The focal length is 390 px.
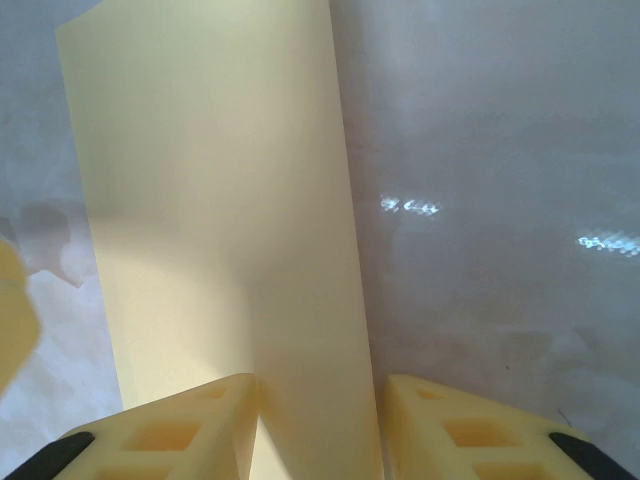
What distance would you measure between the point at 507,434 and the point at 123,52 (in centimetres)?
12.5

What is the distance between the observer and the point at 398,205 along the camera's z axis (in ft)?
0.282

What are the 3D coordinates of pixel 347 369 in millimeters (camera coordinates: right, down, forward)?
(6, 29, 92)

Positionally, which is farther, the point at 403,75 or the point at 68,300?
the point at 68,300

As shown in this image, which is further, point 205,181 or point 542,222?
point 205,181

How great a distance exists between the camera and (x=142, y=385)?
123mm

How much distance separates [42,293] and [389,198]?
0.126 meters

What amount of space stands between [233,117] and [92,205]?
59mm

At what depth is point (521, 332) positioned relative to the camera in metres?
0.080

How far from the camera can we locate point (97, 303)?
0.413 ft

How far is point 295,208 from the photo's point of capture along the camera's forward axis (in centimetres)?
9.2

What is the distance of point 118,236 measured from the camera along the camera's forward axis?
4.62 inches

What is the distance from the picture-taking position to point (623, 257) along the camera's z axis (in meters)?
0.072

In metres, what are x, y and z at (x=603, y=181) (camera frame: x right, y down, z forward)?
(0.052, -0.012, 0.071)

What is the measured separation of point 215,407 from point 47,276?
3.84 inches

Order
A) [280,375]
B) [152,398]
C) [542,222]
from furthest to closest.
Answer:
[152,398] → [280,375] → [542,222]

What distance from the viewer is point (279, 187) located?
0.093m

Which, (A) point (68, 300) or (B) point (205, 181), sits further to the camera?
(A) point (68, 300)

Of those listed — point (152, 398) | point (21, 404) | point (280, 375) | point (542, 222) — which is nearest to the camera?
point (542, 222)

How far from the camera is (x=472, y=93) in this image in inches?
3.04

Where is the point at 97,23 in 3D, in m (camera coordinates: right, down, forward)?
(-0.061, -0.061, 0.107)

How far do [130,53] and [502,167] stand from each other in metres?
0.098

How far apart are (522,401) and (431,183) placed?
50 mm
